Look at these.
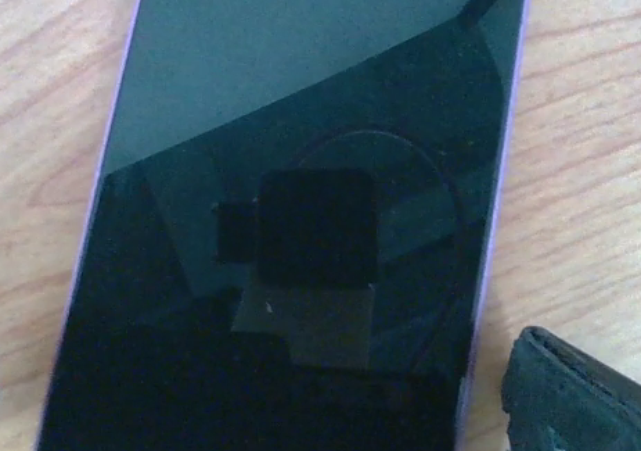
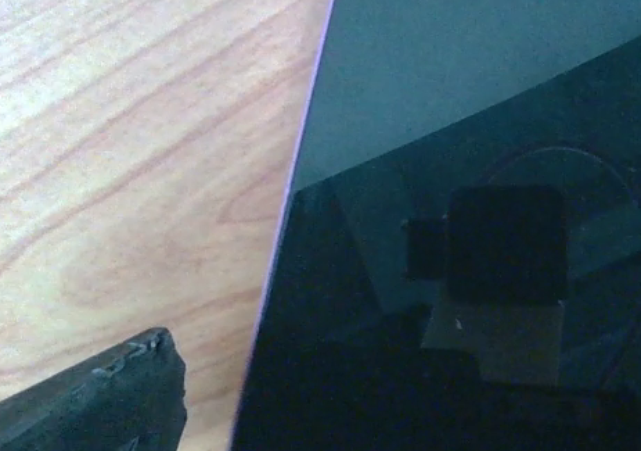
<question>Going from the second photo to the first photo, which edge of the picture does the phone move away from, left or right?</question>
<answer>right</answer>
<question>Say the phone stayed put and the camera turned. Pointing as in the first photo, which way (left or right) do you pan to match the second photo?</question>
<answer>left</answer>
